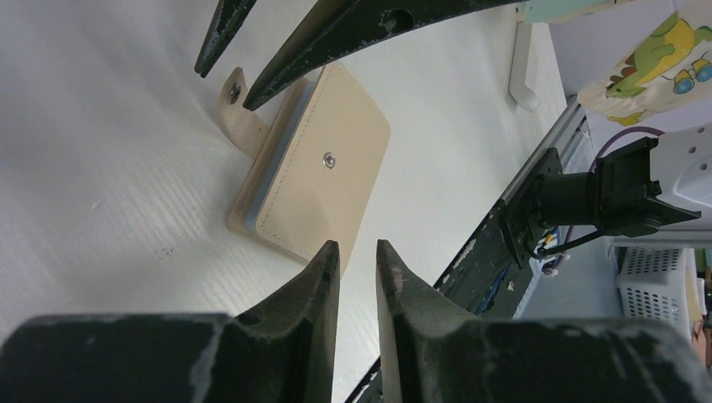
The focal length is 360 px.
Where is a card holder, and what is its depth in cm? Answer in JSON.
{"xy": [307, 186], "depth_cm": 18.2}
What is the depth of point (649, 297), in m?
0.67
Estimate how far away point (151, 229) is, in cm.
16.2
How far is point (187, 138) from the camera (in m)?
0.17
